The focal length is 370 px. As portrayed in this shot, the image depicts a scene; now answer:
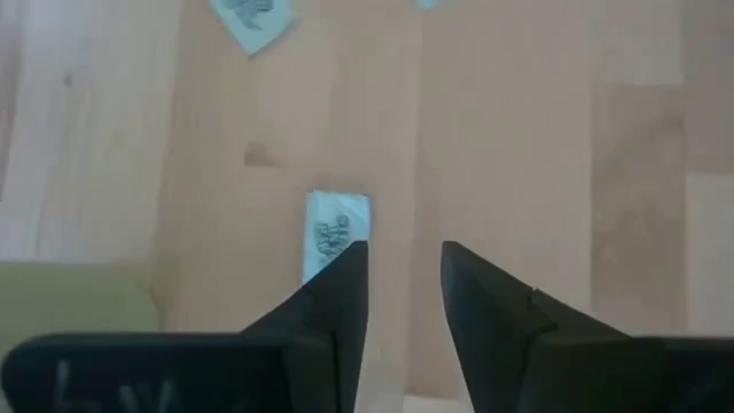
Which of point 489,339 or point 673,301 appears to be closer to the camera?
point 489,339

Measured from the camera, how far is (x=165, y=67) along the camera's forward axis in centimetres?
21.6

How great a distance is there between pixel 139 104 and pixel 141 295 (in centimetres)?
10.9

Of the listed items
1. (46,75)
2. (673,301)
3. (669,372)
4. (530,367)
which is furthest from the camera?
(46,75)

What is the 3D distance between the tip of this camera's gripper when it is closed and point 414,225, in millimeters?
93

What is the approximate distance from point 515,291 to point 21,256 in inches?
10.32

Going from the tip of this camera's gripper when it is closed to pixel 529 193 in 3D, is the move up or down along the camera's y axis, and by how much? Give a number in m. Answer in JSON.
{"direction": "up", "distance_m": 0.026}

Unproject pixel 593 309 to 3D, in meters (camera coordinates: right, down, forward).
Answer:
(0.118, 0.053, 0.191)

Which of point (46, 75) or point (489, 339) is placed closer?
point (489, 339)

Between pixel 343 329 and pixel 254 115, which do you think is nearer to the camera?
pixel 343 329

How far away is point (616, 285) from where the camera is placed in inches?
7.55

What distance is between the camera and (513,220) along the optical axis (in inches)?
7.79

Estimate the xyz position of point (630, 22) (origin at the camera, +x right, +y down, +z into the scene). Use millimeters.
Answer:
(147, -103, 205)

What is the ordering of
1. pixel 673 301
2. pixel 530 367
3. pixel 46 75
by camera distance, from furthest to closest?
pixel 46 75, pixel 673 301, pixel 530 367

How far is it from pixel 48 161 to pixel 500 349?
260 mm

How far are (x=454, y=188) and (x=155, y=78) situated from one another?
0.184 meters

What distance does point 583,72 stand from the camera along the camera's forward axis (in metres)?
0.204

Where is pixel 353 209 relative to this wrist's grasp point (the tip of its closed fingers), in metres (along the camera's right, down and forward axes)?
(-0.017, -0.018, 0.092)

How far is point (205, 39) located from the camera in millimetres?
217

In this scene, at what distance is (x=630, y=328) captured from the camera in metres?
0.189

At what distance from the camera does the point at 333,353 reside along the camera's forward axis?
0.201 ft

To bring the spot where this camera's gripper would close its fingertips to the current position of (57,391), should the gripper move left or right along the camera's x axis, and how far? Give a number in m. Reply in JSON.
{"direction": "left", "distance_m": 0.040}

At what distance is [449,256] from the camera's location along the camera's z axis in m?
0.102

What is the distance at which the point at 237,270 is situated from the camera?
0.202 m

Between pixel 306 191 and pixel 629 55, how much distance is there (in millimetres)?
193

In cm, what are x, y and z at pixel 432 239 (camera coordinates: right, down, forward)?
(3.6, 1.7, 19.9)

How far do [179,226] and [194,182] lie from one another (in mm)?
26
